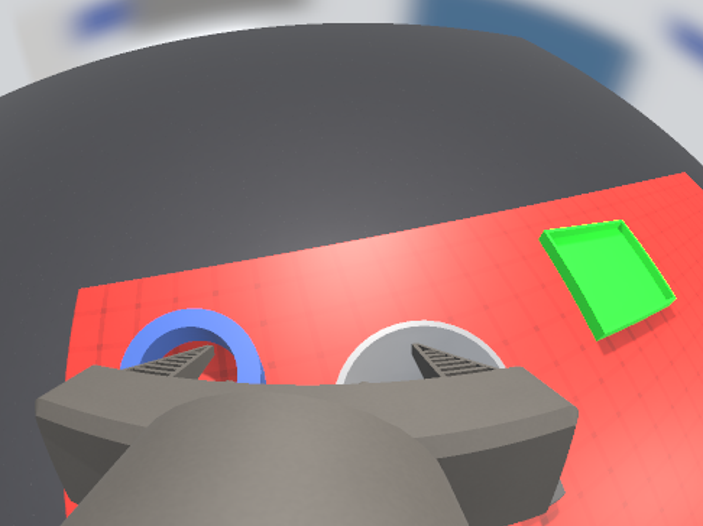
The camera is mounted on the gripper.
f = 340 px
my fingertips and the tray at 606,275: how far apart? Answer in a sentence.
The gap is 35.0 cm.
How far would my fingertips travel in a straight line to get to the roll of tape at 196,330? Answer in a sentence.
I'd put it at 13.9 cm.
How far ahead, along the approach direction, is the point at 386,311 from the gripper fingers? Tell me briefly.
13.7 cm from the fingertips.
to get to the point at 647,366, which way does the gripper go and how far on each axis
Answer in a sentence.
The fingertips need to go 31.8 cm to the right, 8.6 cm down and 7.8 cm forward.
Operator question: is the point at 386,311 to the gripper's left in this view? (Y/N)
N
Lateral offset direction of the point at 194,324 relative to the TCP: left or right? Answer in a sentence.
The answer is left.
